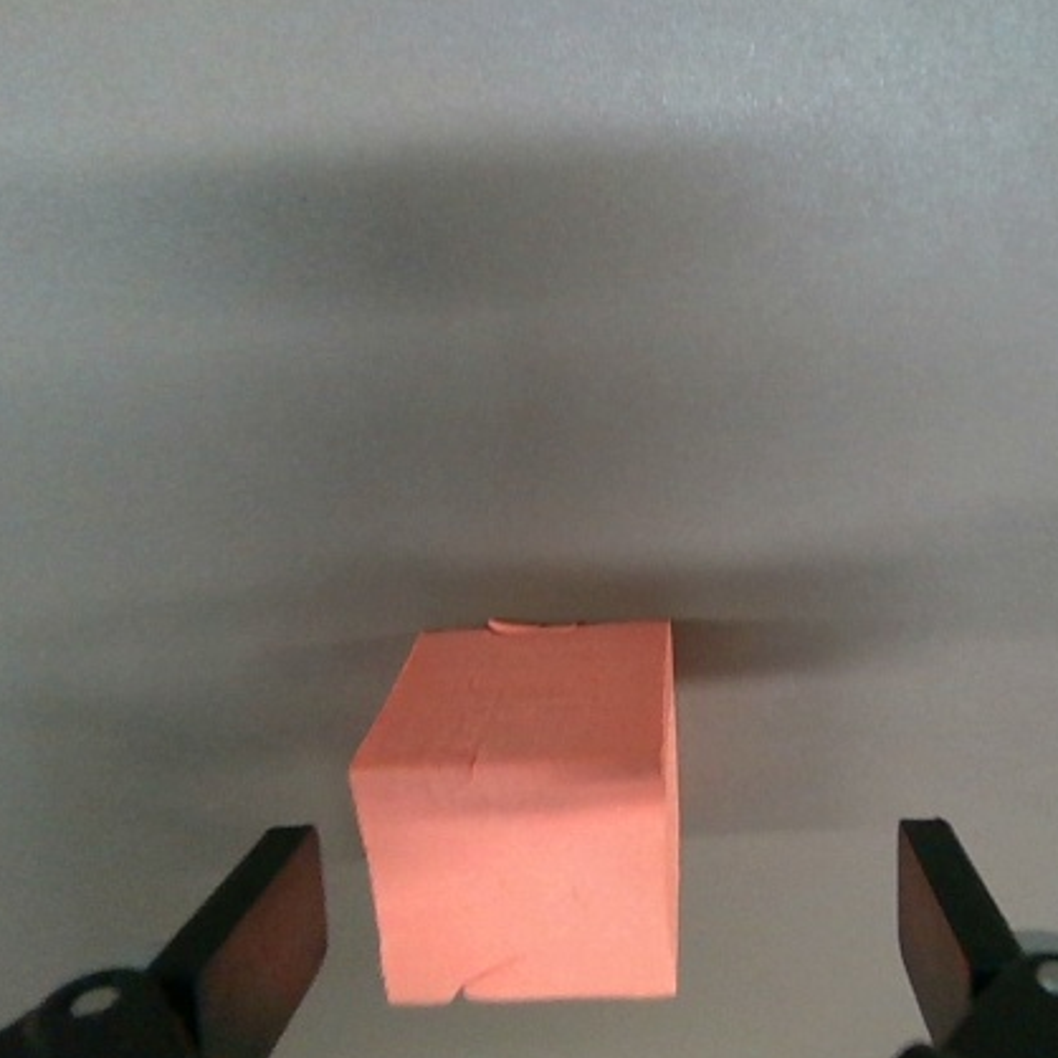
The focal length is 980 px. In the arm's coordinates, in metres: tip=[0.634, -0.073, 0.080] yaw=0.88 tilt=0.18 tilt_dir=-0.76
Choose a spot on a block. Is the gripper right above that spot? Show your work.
Block: at (515, 760)
Spot straight below the gripper: (623, 727)
Offset right in the picture ≈ -0.021 m
Offset up in the picture ≈ -0.003 m
Picture right, in the arm's axes = (cos(yaw), sin(yaw)) = (cos(0.88), sin(0.88)) = (0.637, 0.771)
Picture up, in the arm's axes = (-sin(yaw), cos(yaw)) = (-0.771, 0.637)
Move = offset right × picture right + offset up × picture up = -0.021 × (0.637, 0.771) + (-0.003) × (-0.771, 0.637) = (-0.011, -0.018) m
New position = tip + move = (0.634, -0.073) + (-0.011, -0.018) = (0.623, -0.091) m
Distance to move = √((-0.011)² + (-0.018)²) = 0.021 m
Lined up (within 0.02 m)? 0.021 ≥ 0.02, so no
